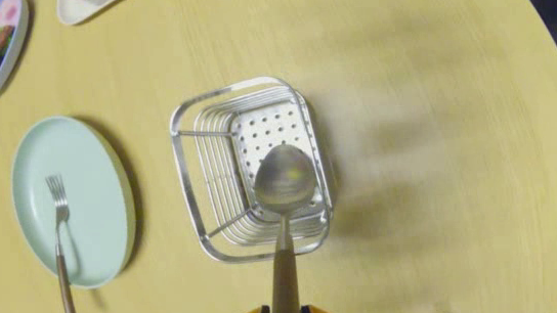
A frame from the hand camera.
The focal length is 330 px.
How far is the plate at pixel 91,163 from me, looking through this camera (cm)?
Somewhere near 30.7 cm.
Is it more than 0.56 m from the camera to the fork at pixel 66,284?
no
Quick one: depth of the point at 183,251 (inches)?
It's about 11.4 in away.
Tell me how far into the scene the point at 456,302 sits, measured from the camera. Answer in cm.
The camera is 23.2 cm from the point at 456,302.
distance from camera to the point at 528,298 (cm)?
21.4 cm.
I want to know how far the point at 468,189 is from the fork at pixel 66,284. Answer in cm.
Approximately 41.9 cm.
